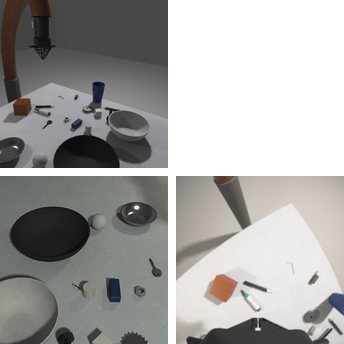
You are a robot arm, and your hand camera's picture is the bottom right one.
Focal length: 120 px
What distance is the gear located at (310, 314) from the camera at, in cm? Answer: 33.4 centimetres
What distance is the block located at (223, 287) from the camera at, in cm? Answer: 29.9 centimetres
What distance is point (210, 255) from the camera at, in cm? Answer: 36.1 centimetres
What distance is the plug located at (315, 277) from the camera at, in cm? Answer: 33.8 centimetres
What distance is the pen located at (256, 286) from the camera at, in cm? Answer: 34.4 centimetres
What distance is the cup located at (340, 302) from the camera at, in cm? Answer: 26.7 centimetres
